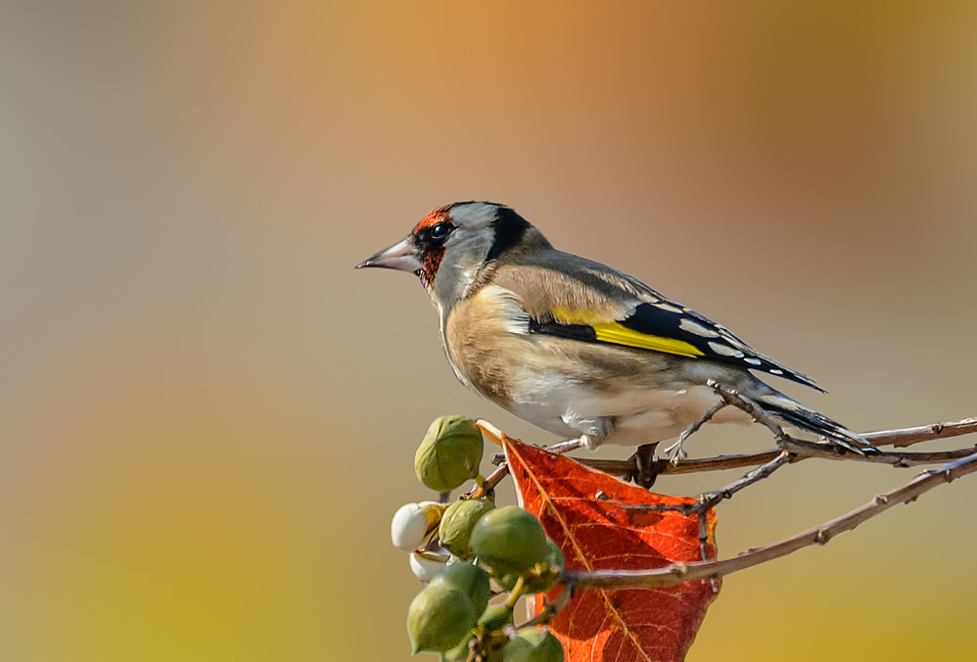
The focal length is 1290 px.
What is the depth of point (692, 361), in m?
0.283
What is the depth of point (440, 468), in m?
0.226
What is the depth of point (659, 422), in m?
0.280
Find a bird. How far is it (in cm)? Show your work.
Pixel: (584, 338)
Opposite edges: (381, 252), (862, 451)
Size in pixels = √((862 - 381)² + (451 - 252)²) = 521 px
Physical size ≈ 12.0 cm
Distance = focal length × physical size / size in pixels = 1290 × 12.0 / 521 = 29.7 cm
